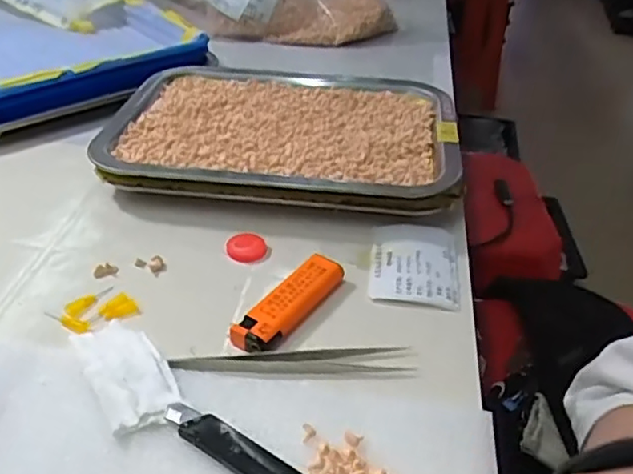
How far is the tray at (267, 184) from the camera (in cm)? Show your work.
Edges: (88, 142), (461, 174)
True span parallel to the image plane ≈ 30.2 cm
Span in pixels = sqrt((461 - 88)^2 + (174 - 142)^2) = 374 px
Focal length ≈ 610 px
Distance = focal length * true span / span in pixels = 610 * 30.2 / 374 = 49.3 cm
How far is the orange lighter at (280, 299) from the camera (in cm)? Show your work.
Edges: (239, 349), (338, 263)
True span parallel to the image plane ≈ 7.5 cm
Span in pixels = sqrt((338 - 239)^2 + (349 - 263)^2) = 131 px
Distance = focal length * true span / span in pixels = 610 * 7.5 / 131 = 34.9 cm
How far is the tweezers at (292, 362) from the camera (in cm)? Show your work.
Edges: (169, 365), (416, 359)
True span parallel to the image plane ≈ 12.7 cm
Span in pixels = sqrt((416 - 169)^2 + (365 - 359)^2) = 247 px
Distance = focal length * true span / span in pixels = 610 * 12.7 / 247 = 31.4 cm
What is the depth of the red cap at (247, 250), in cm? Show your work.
Edges: (225, 248), (268, 248)
True span parallel to the image plane ≈ 2.8 cm
Span in pixels = 268 - 225 = 43 px
Distance = focal length * true span / span in pixels = 610 * 2.8 / 43 = 39.7 cm
